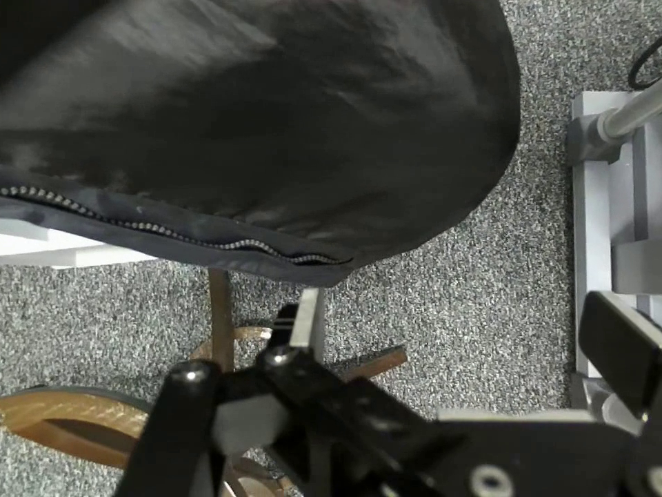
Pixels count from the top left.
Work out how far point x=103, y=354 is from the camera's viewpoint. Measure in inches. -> About 35.3 inches
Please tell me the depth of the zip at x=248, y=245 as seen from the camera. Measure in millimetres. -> About 268 millimetres
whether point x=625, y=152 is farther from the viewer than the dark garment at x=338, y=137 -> Yes
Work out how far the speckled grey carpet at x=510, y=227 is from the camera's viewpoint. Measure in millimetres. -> About 852 millimetres
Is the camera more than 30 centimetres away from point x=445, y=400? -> Yes
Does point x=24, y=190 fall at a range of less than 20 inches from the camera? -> Yes
